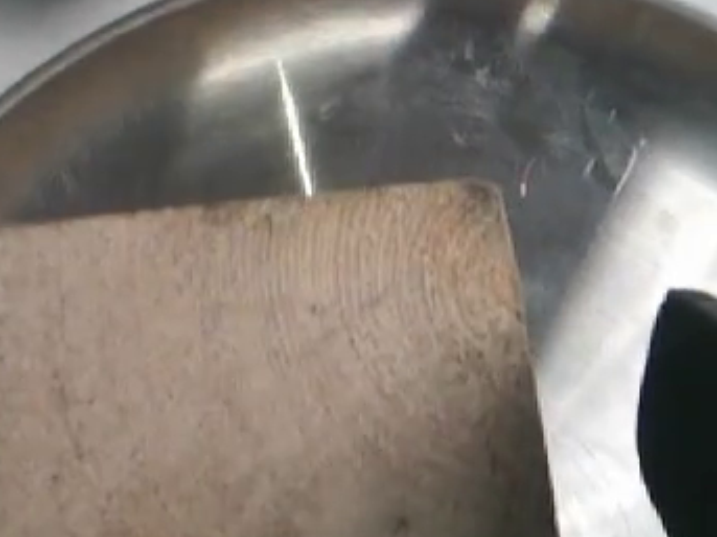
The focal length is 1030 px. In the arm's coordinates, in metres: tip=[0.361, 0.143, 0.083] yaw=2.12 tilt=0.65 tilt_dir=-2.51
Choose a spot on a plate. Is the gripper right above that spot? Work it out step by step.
Plate: at (661, 155)
Spot straight below the gripper: (248, 418)
Error right in the picture ≈ 0.089 m
Error up in the picture ≈ 0.059 m
Picture right, in the arm's axes = (cos(yaw), sin(yaw)) = (cos(2.12), sin(2.12)) = (-0.522, 0.853)
Picture up, in the arm's axes = (-sin(yaw), cos(yaw)) = (-0.853, -0.522)
Move = error right * picture right + error up * picture up = 0.089 * (-0.522, 0.853) + 0.059 * (-0.853, -0.522) = (-0.097, 0.045) m
Target = tip + move = (0.361, 0.143) + (-0.097, 0.045) = (0.264, 0.188) m
Length of the move = sqrt((-0.097)^2 + 0.045^2) = 0.107 m
Lined up (within 0.02 m)? 0.107 >= 0.02, so no
